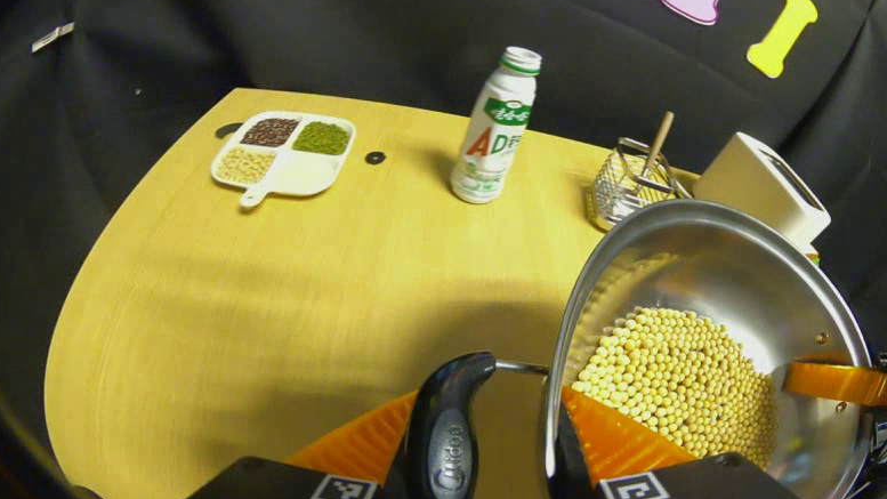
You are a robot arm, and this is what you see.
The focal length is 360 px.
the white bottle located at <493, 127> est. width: 5.9cm
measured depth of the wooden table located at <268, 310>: 26.3cm
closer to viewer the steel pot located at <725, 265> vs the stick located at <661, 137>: The steel pot
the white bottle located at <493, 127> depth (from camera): 35.7cm
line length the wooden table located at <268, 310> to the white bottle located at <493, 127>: 28.8cm
